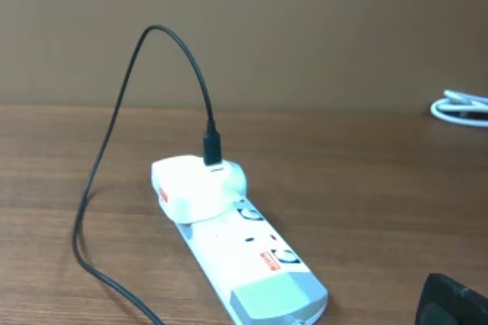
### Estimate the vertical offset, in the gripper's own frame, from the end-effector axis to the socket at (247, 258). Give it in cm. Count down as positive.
+15.9

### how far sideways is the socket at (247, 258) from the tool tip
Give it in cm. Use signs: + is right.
+4.0

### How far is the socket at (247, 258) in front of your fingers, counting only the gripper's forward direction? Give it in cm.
19.6

